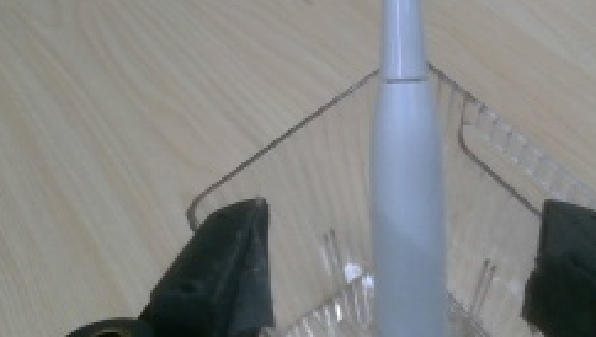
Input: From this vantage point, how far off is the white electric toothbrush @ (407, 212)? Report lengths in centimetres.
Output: Approximately 16 centimetres.
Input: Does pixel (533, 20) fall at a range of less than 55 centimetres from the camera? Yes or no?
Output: Yes.
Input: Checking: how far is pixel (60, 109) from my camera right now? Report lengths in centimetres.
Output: Approximately 37 centimetres.
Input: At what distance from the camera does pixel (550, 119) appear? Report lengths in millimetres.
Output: Approximately 303 millimetres.
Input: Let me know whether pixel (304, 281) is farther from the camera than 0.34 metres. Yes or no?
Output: No.
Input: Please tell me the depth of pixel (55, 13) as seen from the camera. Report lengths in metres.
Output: Approximately 0.44 metres.
